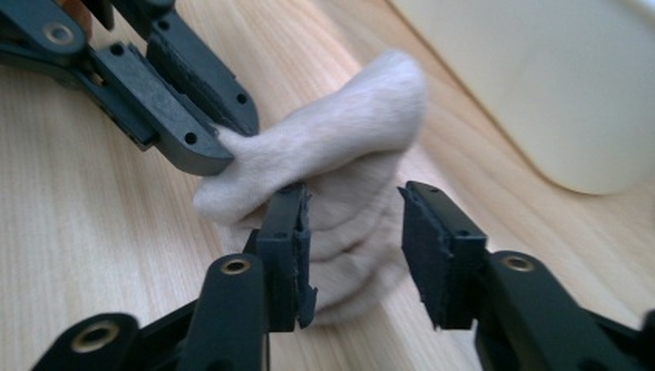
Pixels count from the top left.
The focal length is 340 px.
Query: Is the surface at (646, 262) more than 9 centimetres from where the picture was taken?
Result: Yes
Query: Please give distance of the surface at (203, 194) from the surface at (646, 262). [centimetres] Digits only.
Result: 17.1
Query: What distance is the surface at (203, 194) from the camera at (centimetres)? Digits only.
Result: 10.0
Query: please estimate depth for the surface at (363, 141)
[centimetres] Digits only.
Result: 9.9
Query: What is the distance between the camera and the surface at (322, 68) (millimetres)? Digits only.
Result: 186
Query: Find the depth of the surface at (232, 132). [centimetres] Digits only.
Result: 9.7
